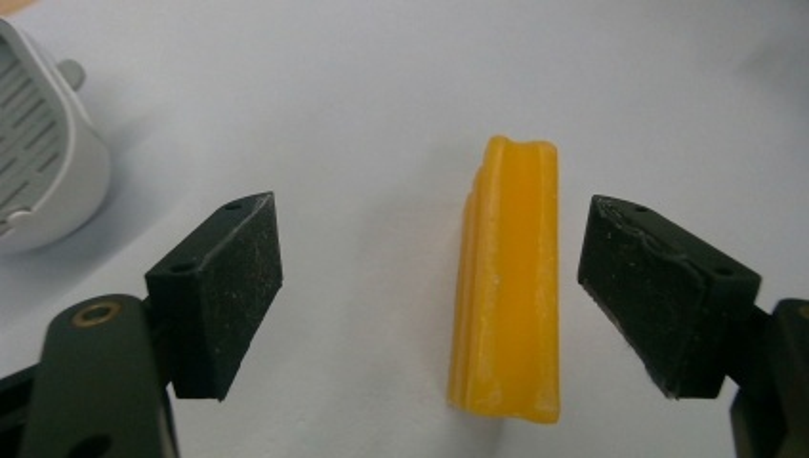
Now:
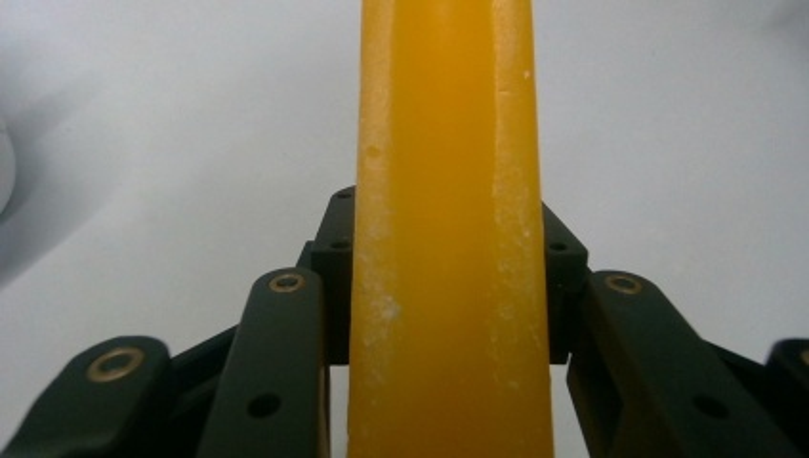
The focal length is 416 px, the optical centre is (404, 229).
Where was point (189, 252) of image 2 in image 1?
hidden
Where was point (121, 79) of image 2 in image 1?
[191, 107]
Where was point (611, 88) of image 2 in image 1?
[605, 118]
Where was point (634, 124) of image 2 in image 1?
[626, 149]
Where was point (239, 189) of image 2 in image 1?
[285, 197]
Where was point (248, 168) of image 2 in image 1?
[294, 180]
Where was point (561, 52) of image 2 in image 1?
[562, 88]
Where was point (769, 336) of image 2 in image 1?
hidden
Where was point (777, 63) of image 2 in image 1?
[753, 99]
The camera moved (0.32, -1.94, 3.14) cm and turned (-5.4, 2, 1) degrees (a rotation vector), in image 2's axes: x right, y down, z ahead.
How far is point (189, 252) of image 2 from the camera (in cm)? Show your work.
In image 1: hidden, so can't triangulate
Depth ≈ 19.0 cm
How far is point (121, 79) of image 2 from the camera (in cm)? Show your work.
In image 1: (191, 107)
Lens distortion: small
Without the rotation = (191, 107) rotated by (5.4, -2, -1) degrees = (162, 64)
Parallax in x = 162 - 121 = 41 px
Pixels from centre = 162 - 404 = -242 px
Depth = (focal length · move right - pixels from centre · move ahead) / parallax = (416 · 0.32 - (-242) · 3.14) / 41 = (133.12 - (-759.88)) / 41 = 893 / 41 = 21.8 cm
